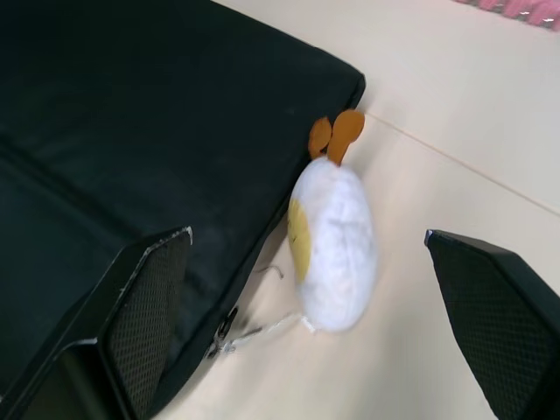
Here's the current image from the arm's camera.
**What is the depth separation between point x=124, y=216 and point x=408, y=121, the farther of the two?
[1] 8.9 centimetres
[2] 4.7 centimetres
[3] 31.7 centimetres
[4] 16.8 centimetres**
1

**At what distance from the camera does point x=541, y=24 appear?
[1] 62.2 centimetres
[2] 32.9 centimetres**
2

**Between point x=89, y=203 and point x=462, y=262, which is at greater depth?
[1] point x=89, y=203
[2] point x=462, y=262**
1

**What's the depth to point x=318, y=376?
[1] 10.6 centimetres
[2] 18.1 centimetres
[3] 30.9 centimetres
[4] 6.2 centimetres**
2

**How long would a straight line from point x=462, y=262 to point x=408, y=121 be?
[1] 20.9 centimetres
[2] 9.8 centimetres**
1

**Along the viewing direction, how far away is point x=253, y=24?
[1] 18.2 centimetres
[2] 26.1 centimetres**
2

